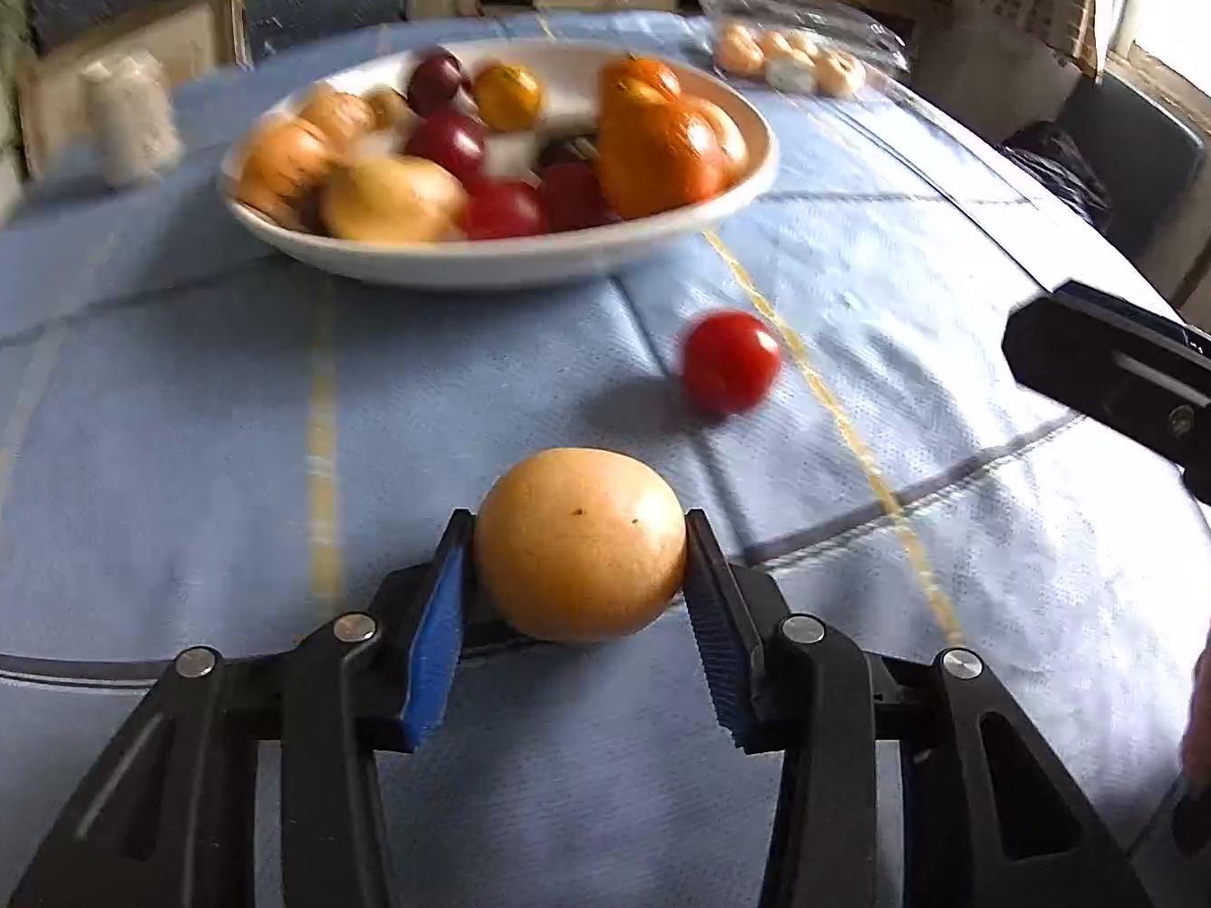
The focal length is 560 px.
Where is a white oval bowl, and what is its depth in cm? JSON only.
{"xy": [507, 261], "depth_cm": 16.2}
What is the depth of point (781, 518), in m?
0.144
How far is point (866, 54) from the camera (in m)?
0.379
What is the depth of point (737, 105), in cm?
25.9
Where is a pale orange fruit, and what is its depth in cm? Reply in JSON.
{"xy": [580, 543], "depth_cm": 9.9}
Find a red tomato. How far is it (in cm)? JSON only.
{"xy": [728, 361], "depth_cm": 15.0}
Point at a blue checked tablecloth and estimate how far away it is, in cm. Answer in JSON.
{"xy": [127, 446], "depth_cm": 14.4}
